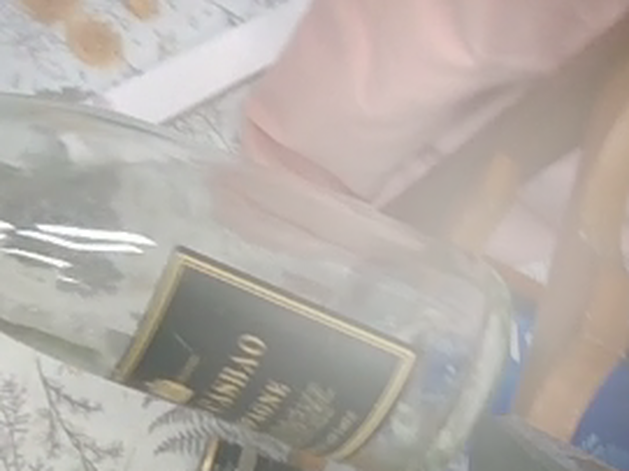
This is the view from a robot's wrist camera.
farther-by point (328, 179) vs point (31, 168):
24.9cm
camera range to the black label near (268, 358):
30.0cm
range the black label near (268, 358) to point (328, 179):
25.2cm
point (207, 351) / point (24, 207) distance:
6.9cm
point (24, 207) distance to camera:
29.0cm
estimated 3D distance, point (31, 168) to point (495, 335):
15.4cm
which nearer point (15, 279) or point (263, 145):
point (15, 279)
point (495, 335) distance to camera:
32.6cm
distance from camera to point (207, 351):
29.7cm
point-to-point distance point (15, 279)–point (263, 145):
26.7cm
